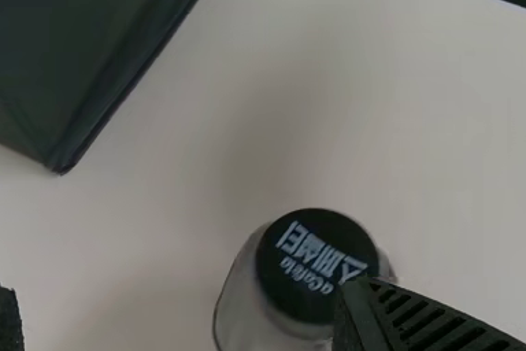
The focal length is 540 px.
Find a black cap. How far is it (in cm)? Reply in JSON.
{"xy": [312, 251], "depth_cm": 16.7}
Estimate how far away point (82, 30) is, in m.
0.32
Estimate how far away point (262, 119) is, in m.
0.37
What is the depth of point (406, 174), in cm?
34.5
